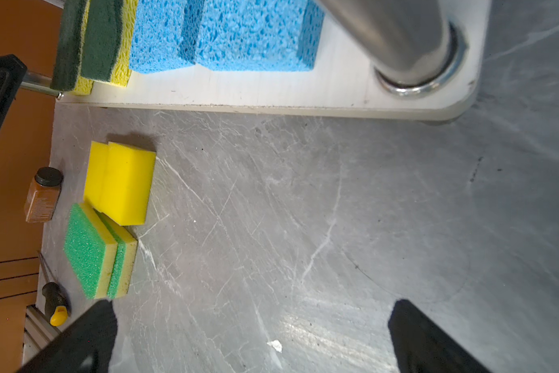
Q1. If this photo were mirrored horizontally, on which side of the gripper would the green sponge seen at column 91, row 244 appear, left or right?
Options: left | right
A1. right

Q2. If a tool sits on the left side of the green sponge seen at column 91, row 244 in the camera's view and pushes it sideways, will the green sponge seen at column 91, row 244 move away from the gripper?
Options: yes | no
A2. no

